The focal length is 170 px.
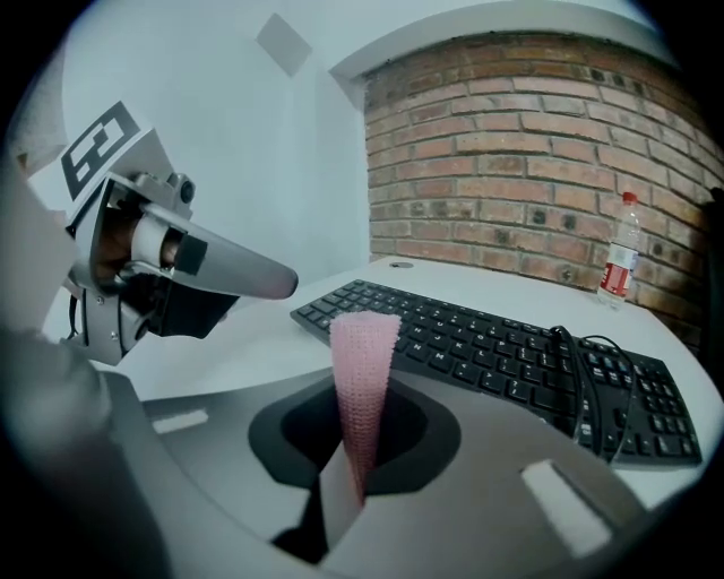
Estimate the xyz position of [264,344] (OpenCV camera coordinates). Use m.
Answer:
(-0.114, 0.071, 0.176)

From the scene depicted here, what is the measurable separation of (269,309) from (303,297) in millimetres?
62

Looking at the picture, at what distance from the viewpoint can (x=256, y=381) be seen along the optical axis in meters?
0.13

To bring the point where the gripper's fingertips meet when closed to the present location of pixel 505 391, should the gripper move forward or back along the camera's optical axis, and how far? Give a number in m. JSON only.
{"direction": "back", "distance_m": 0.027}

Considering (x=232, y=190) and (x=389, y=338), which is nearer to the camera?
(x=389, y=338)

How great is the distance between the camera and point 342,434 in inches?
3.38

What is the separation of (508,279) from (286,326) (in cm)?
45.2

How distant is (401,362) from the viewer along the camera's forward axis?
0.391 ft

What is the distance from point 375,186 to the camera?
54.2cm

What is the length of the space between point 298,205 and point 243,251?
1.347 ft

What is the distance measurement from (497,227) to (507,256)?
76 millimetres

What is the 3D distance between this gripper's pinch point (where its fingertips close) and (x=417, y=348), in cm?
5.6

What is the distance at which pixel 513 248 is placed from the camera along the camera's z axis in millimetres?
337

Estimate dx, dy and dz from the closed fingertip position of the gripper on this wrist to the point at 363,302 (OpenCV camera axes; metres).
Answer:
(0.009, -0.029, 0.100)

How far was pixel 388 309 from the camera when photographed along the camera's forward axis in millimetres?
188

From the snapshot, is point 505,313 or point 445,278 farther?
point 445,278

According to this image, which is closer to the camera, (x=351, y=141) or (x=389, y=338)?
(x=389, y=338)

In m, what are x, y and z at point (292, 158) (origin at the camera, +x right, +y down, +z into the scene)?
(-0.187, -0.334, 0.382)

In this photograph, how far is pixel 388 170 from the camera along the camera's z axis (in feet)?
1.61

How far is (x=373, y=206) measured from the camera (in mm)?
569

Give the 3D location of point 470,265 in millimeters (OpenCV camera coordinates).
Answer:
(296, -49, 422)

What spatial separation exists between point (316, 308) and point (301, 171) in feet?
1.35

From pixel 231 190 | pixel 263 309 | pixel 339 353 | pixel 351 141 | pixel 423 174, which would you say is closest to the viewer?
pixel 339 353

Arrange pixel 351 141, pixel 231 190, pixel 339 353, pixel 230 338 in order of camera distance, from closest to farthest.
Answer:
1. pixel 339 353
2. pixel 230 338
3. pixel 231 190
4. pixel 351 141

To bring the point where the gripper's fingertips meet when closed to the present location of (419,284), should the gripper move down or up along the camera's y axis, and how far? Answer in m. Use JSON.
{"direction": "up", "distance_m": 0.050}

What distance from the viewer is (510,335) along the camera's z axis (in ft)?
0.40

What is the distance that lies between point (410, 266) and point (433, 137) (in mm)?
377
